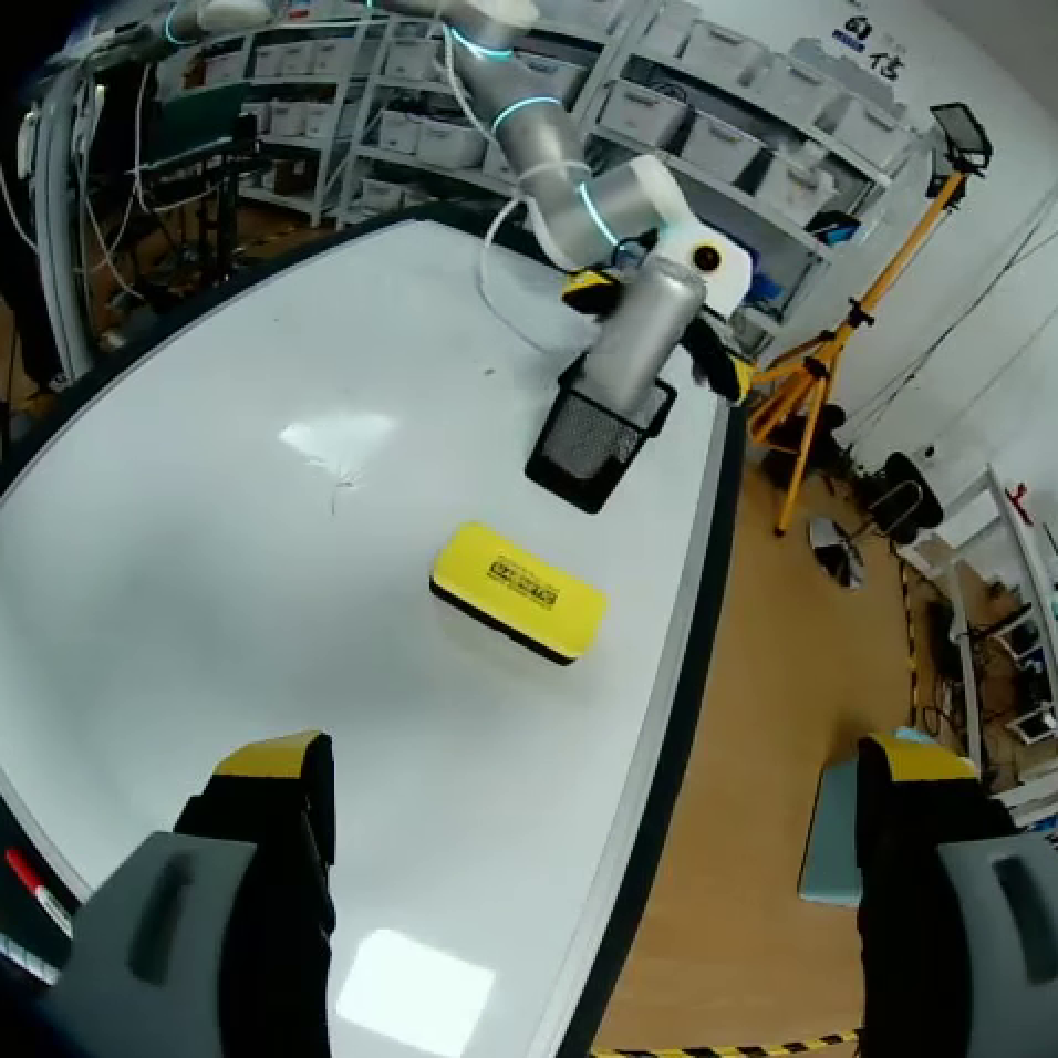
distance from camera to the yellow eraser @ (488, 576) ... 28.3 cm.
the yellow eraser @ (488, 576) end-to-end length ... 10.8 cm.
